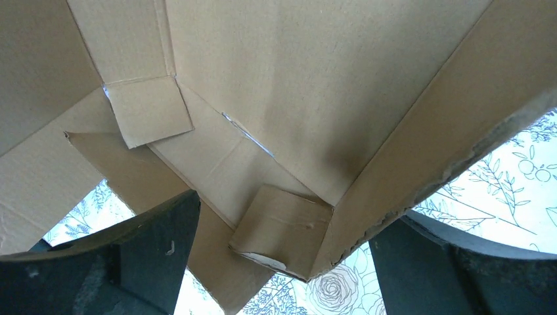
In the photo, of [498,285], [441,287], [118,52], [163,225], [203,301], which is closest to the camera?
[498,285]

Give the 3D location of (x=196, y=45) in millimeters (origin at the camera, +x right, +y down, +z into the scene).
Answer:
(-58, -78, 193)

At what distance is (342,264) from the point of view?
20.1 cm

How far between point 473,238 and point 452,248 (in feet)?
0.05

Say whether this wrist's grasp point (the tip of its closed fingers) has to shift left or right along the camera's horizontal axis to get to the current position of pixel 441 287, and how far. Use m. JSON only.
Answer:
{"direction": "right", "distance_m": 0.044}

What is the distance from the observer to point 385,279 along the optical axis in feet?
0.38

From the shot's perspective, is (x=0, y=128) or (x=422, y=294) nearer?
(x=422, y=294)

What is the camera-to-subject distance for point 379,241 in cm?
12.3

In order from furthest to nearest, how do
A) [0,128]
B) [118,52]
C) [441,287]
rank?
[118,52]
[0,128]
[441,287]

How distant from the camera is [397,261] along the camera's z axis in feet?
0.34

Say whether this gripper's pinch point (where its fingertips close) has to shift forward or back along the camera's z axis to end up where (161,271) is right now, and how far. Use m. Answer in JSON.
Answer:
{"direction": "back", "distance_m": 0.046}

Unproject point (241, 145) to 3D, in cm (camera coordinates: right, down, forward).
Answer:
(-3.0, -1.2, 21.3)

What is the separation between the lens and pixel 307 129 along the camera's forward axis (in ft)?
0.55

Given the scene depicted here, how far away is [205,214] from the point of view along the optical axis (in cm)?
19.6

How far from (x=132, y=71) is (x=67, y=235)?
0.546ft

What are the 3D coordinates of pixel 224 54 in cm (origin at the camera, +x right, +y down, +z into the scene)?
(-3.6, -6.8, 17.9)

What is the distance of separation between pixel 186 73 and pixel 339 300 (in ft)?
0.67

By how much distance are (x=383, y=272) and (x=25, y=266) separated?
11.5 centimetres

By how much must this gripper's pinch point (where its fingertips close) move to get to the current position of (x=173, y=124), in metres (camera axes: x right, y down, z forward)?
(-0.082, -0.046, 0.069)

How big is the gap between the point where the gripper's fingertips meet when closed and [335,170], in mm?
40

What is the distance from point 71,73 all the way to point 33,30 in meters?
0.03

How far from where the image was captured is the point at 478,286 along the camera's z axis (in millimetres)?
61

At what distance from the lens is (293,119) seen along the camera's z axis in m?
0.17

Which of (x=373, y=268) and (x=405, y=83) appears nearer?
(x=405, y=83)

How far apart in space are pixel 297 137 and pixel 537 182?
0.16 meters

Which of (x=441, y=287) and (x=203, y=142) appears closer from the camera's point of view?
(x=441, y=287)

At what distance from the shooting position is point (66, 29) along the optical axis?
0.545 ft
